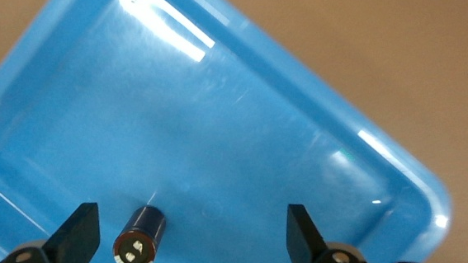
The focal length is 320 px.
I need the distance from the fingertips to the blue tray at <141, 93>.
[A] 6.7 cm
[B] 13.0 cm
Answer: B
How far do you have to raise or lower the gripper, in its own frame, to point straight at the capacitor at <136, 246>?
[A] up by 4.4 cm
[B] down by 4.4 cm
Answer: B
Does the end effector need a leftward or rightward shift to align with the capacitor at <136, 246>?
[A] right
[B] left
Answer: B
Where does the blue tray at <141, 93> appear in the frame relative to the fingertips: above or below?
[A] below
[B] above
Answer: B
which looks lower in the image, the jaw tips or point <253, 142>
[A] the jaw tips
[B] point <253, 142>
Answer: A
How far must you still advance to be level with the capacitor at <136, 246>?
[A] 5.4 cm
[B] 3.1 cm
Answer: A
